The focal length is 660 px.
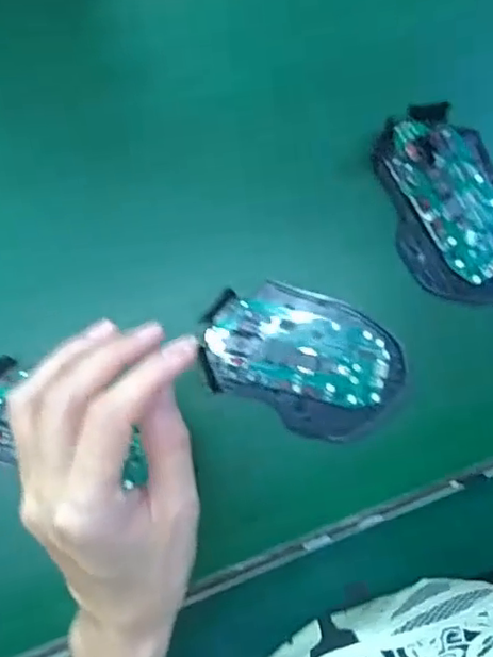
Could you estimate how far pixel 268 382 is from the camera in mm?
353

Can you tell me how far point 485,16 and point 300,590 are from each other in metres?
0.417

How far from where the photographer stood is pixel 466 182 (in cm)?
37.7

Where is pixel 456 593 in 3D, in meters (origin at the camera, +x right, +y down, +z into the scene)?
(0.095, 0.120, 0.287)

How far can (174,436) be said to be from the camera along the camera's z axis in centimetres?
26.9

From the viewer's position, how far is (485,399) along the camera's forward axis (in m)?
0.518

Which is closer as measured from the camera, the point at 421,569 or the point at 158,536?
the point at 158,536

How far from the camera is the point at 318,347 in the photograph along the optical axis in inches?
14.28

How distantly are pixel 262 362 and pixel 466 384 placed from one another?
23.8 centimetres

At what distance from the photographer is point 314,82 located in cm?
53.7

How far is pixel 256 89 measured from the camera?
0.545 meters

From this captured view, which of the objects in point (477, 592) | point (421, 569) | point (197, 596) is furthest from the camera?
point (421, 569)

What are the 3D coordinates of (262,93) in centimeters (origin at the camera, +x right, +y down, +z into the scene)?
(1.4, -19.1, 54.5)

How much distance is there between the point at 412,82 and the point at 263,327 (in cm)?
27.0

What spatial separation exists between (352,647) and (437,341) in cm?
31.0

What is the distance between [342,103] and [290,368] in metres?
0.275

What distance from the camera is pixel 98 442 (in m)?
0.243

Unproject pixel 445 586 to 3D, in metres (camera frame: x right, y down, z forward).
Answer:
(0.093, 0.121, 0.298)

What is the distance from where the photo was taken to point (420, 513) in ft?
1.396

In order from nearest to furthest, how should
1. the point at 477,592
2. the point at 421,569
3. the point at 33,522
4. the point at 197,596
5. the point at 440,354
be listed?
the point at 33,522 < the point at 477,592 < the point at 197,596 < the point at 421,569 < the point at 440,354

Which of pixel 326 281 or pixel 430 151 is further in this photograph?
pixel 326 281

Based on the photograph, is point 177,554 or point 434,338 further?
point 434,338

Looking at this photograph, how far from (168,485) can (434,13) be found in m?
0.405
